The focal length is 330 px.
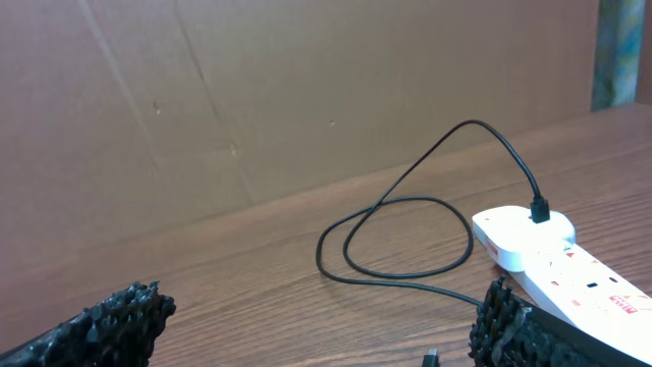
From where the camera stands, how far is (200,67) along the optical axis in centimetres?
56.0

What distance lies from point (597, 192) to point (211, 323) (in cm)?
49.6

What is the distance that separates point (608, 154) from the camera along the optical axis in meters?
0.475

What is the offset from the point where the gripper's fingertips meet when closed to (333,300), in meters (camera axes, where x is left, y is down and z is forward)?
(-0.012, 0.095, 0.270)

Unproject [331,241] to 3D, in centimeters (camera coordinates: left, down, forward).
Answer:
(-1.2, 8.3, 46.9)

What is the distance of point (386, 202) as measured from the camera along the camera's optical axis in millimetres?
522

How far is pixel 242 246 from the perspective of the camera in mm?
522

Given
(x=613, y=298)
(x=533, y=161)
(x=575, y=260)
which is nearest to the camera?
(x=613, y=298)

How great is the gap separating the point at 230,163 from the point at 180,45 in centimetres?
21.8

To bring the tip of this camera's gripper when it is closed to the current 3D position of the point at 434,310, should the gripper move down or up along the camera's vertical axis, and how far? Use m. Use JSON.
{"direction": "down", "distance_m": 0.088}

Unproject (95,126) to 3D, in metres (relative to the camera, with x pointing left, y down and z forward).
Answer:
(0.410, -0.099, 0.589)

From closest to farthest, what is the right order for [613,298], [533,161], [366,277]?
[613,298]
[366,277]
[533,161]

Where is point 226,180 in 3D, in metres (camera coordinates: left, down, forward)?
(0.187, -0.002, 0.640)

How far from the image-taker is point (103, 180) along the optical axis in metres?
0.629

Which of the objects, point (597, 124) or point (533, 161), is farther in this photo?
point (597, 124)

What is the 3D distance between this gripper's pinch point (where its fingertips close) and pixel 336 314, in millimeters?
269

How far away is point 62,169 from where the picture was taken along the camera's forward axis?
61.7 cm

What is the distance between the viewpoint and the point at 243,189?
2.126 ft

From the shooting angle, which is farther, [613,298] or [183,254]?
[183,254]

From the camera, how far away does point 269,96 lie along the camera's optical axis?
1.917ft

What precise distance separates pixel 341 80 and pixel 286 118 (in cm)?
12.0

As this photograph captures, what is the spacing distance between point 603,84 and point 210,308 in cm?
77.0

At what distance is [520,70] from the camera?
0.590m

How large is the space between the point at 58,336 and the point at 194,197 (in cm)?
62.4

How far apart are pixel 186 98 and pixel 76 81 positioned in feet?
0.605

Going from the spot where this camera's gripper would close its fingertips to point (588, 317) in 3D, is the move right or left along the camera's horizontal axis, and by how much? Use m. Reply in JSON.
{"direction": "right", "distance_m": 0.191}

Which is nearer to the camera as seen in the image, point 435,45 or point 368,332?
point 368,332
